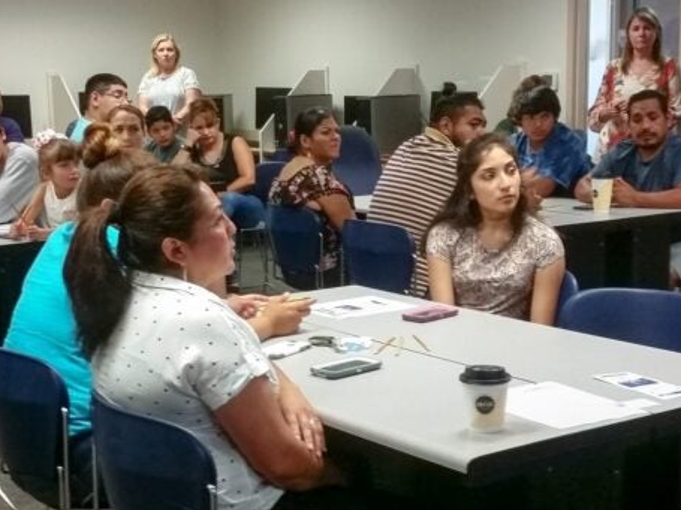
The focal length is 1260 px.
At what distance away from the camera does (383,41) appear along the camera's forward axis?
9605 mm

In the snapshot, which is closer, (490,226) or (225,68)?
(490,226)

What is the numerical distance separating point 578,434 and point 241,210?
507 cm

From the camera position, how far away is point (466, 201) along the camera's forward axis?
364 cm

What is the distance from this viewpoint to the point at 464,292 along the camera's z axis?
11.9 ft

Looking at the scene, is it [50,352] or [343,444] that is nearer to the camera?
[343,444]

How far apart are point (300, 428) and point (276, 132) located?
26.9 feet

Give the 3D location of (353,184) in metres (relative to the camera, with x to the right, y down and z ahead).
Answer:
(0.08, -0.42, 7.44)

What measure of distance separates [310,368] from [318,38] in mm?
7884

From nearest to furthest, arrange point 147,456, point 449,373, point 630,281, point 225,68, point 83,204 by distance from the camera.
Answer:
point 147,456
point 449,373
point 83,204
point 630,281
point 225,68

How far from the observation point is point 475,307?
3.60 metres

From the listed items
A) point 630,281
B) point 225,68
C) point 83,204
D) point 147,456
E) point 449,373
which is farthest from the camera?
point 225,68

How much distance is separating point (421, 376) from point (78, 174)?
2464mm

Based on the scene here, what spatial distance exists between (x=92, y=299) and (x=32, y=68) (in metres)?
8.50

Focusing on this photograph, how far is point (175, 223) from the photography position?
90.0 inches

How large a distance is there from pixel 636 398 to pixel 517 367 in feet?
1.11

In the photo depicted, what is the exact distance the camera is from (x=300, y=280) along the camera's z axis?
5631 mm

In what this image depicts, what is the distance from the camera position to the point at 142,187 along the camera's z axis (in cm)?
229

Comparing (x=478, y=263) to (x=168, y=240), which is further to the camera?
(x=478, y=263)

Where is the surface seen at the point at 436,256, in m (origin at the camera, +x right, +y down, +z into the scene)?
(0.28, 0.00, 3.63)

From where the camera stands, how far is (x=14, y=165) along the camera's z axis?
5022 mm

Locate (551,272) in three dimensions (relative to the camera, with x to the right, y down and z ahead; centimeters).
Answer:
(58, 5, 349)

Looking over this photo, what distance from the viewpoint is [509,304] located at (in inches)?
140
